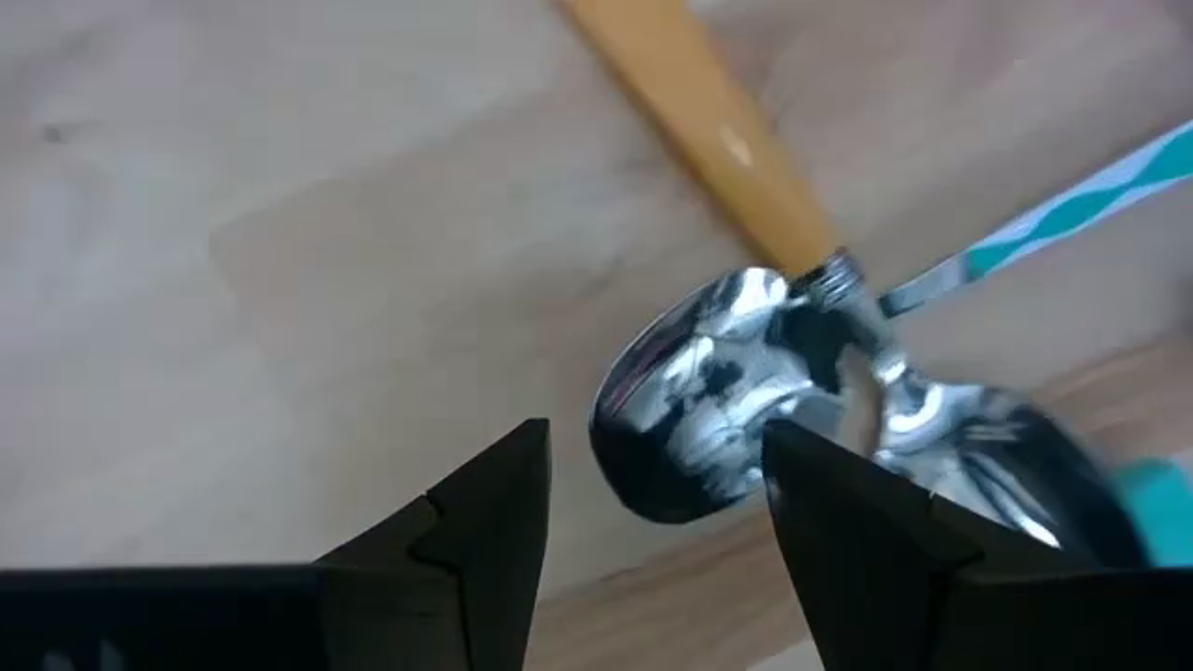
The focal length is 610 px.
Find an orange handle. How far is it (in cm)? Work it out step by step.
Position in the image: (647, 34)
Edges: (676, 144), (743, 91)
Size in pixels = √((743 − 676)² + (144 − 91)²) = 85 px
Physical size ≈ 1.8 cm
Depth = focal length × physical size / size in pixels = 610 × 1.8 / 85 = 12.9 cm
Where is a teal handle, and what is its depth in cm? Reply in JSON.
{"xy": [1145, 174], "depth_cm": 12.1}
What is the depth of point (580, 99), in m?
0.122
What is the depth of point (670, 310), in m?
0.125
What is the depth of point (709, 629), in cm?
12.9
